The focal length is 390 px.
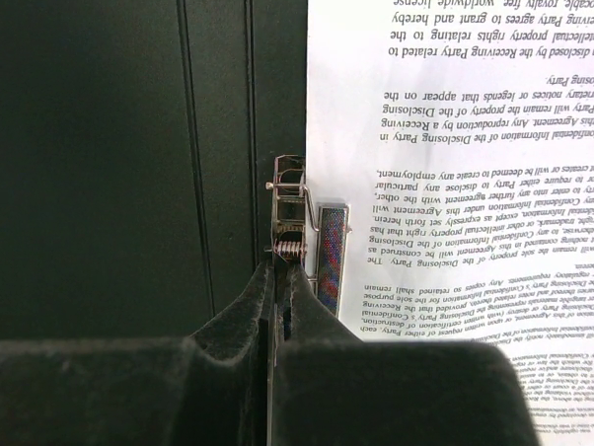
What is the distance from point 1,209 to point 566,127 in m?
0.241

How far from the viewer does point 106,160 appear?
16.2 centimetres

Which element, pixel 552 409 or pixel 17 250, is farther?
pixel 552 409

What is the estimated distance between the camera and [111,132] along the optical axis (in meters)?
0.157

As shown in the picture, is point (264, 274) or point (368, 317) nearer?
point (264, 274)

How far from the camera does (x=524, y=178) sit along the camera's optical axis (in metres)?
0.151

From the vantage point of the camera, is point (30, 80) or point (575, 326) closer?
point (30, 80)

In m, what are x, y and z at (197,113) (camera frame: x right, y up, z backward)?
(-0.039, 0.043, -0.152)

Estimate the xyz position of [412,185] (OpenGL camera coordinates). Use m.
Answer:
(0.044, 0.015, -0.147)

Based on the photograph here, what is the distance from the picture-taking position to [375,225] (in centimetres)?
15.7

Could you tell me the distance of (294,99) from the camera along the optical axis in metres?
0.146

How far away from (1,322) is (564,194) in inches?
10.78

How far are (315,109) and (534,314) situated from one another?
138mm

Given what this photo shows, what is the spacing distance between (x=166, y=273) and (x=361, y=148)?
0.354ft

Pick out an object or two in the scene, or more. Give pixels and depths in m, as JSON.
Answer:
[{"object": "folder", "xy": [110, 161], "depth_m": 0.162}, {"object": "spine clip", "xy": [288, 205], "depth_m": 0.152}]

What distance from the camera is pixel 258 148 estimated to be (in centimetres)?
15.6

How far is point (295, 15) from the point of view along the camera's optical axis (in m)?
0.135

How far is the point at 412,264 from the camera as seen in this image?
16.6cm
